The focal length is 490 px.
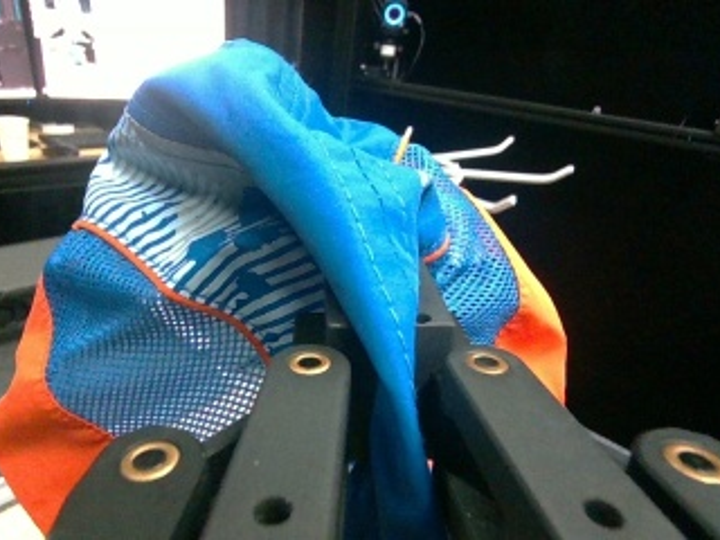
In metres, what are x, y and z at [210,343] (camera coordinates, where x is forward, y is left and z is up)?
(0.112, 0.035, -0.017)

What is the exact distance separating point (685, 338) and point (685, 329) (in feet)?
0.068

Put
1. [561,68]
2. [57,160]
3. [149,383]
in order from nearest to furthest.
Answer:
[149,383] < [57,160] < [561,68]

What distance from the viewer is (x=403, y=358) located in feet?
0.261

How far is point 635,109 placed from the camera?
1137mm

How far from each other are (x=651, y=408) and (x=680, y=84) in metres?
0.724

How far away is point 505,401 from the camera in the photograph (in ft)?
0.221

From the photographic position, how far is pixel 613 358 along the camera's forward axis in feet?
3.953

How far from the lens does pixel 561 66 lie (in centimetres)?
119.7

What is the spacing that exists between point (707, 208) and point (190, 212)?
118.3 centimetres

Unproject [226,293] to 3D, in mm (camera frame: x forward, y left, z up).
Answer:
(115, 32, -6)

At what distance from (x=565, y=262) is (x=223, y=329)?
121.8cm

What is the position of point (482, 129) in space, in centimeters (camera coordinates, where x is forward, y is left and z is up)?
(126.6, -30.9, 35.8)

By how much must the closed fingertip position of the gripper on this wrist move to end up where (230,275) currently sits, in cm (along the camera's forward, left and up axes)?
(0.2, 3.2, 0.6)

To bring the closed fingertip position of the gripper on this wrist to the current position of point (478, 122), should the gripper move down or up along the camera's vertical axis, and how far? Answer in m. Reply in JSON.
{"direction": "up", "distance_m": 0.382}

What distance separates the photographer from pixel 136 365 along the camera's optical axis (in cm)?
11.0

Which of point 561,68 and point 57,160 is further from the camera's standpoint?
point 561,68

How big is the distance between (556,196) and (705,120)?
31.8cm

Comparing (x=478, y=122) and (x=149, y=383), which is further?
(x=478, y=122)

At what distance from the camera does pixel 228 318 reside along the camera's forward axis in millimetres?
114

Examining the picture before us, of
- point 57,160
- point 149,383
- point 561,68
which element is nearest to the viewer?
point 149,383

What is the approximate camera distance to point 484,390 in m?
0.069

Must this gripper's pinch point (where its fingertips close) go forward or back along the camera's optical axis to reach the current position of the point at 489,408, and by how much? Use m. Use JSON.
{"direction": "back", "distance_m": 0.048}

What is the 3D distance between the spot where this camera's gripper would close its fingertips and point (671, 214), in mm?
1161

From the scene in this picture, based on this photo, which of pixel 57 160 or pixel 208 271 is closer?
pixel 208 271

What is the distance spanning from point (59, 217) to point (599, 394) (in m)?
1.905

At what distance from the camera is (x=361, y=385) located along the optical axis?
8.5 cm
